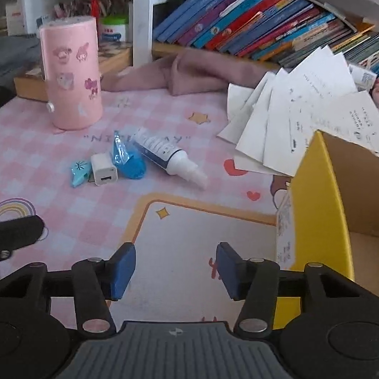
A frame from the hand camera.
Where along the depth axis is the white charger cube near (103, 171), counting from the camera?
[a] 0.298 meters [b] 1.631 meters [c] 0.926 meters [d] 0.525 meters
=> [a] 0.298 meters
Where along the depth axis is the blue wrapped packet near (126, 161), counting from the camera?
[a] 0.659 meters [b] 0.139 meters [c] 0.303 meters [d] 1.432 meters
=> [c] 0.303 meters
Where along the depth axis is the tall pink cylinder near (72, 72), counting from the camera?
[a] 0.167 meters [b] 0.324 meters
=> [b] 0.324 meters
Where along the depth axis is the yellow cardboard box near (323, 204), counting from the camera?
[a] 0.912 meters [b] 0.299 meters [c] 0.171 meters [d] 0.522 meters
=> [c] 0.171 meters
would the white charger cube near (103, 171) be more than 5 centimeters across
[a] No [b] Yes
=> [a] No
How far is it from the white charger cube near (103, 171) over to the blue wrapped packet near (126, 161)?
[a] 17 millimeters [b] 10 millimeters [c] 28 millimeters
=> [c] 28 millimeters
